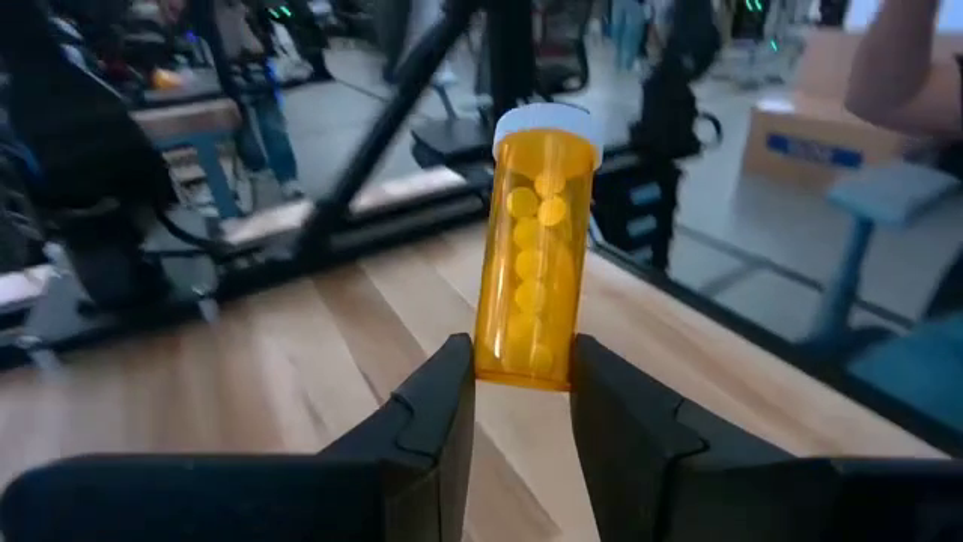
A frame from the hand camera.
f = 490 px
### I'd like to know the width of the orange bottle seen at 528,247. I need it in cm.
about 2.1 centimetres

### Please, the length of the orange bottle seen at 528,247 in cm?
about 5.5 centimetres

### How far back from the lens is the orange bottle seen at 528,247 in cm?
about 10.1 centimetres

